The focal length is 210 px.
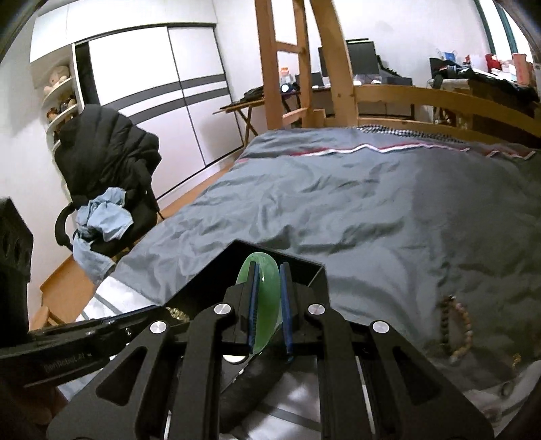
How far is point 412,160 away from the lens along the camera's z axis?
37.5cm

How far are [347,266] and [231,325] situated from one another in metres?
0.192

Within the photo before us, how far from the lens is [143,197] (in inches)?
38.15

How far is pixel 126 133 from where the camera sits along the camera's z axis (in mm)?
945

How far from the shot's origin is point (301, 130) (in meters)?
0.597

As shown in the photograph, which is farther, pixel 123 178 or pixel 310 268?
pixel 123 178

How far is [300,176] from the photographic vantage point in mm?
423

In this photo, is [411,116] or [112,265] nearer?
[112,265]

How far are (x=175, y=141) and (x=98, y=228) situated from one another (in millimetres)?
1435

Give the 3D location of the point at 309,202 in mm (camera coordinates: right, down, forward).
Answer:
(65, -28, 348)

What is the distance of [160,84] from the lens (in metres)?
1.531

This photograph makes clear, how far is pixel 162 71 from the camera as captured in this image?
1.497 meters

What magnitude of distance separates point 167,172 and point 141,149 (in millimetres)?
905

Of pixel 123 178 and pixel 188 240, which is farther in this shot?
pixel 123 178

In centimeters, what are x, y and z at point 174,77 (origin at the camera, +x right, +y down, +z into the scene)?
(-99.2, -145.5, 162.6)

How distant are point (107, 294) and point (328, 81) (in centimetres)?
206.4

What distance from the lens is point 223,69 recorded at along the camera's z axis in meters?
2.130
